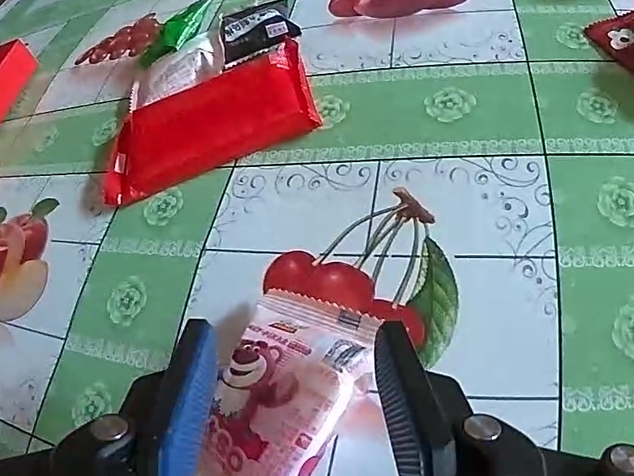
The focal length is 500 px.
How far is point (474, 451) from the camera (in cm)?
7.1
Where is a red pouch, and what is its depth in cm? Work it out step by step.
Location: (253, 106)
Edge pixels: (105, 174), (307, 81)
Size in pixels = sqrt((307 - 105)^2 + (174 - 81)^2) = 222 px
Real size ≈ 10.9 cm
Depth = focal length * real size / size in pixels = 500 * 10.9 / 222 = 24.5 cm
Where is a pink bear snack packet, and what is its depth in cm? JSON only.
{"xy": [284, 388], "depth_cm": 13.5}
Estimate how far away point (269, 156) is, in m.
0.225
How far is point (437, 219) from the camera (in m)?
0.178
